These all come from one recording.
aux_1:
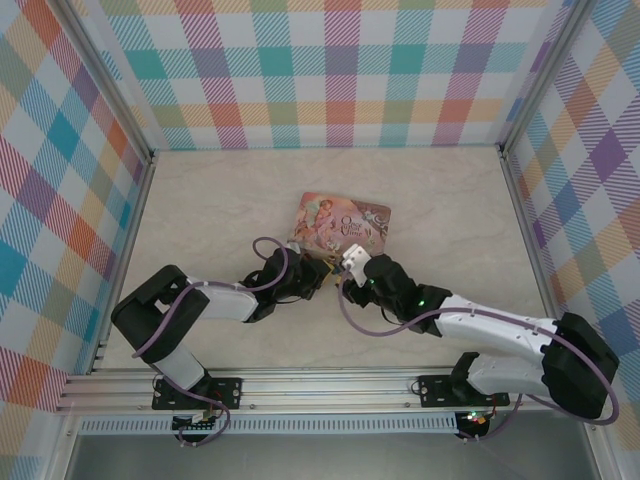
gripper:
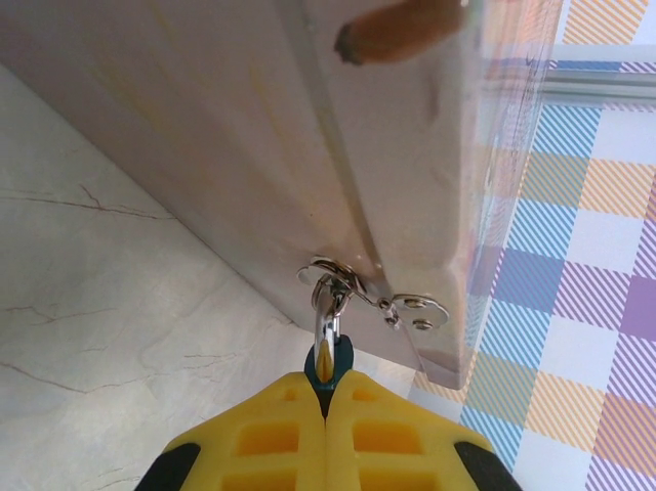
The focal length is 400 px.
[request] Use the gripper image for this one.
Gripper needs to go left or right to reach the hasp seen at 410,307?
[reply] Right
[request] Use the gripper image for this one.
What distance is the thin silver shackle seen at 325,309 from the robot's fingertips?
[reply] Roughly 21 millimetres
